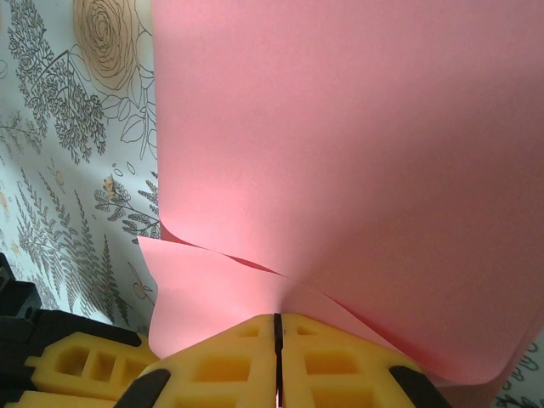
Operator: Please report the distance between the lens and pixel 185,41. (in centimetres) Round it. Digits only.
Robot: 8
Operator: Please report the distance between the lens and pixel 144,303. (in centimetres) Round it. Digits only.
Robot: 15
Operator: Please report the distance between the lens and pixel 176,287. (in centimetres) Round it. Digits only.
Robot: 12
